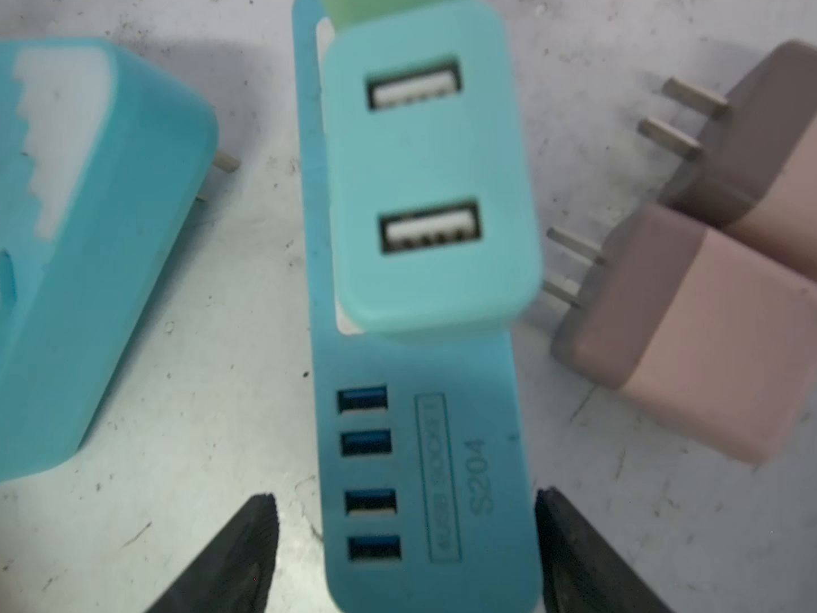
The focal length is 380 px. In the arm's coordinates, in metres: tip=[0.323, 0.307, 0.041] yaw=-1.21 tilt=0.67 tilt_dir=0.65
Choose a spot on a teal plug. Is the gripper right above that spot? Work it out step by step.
Teal plug: pixel (428, 190)
Spot straight below the gripper: (396, 511)
Error right in the picture ~ 0.017 m
Error up in the picture ~ 0.053 m
Picture right, in the arm's axes = (cos(yaw), sin(yaw)) = (cos(-1.21), sin(-1.21)) = (0.353, -0.936)
Picture up, in the arm's axes = (-sin(yaw), cos(yaw)) = (0.936, 0.353)
Move = error right * picture right + error up * picture up = 0.017 * (0.353, -0.936) + 0.053 * (0.936, 0.353) = (0.056, 0.003) m
Target = tip + move = (0.323, 0.307) + (0.056, 0.003) = (0.379, 0.310) m
Length of the move = sqrt(0.056**2 + 0.003**2) = 0.056 m
Lined up (within 0.02 m)? 0.056 >= 0.02, so no
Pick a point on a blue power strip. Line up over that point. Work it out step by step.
Blue power strip: pixel (428, 465)
Spot straight below the gripper: (396, 511)
Error right in the picture ~ 0.009 m
Error up in the picture ~ 0.013 m
Picture right, in the arm's axes = (cos(yaw), sin(yaw)) = (cos(-1.21), sin(-1.21)) = (0.353, -0.936)
Picture up, in the arm's axes = (-sin(yaw), cos(yaw)) = (0.936, 0.353)
Move = error right * picture right + error up * picture up = 0.009 * (0.353, -0.936) + 0.013 * (0.936, 0.353) = (0.015, -0.004) m
Target = tip + move = (0.323, 0.307) + (0.015, -0.004) = (0.338, 0.303) m
Length of the move = sqrt(0.015**2 + (-0.004)**2) = 0.016 m
Already lined up (within 0.02 m)? 0.016 < 0.02, so yes
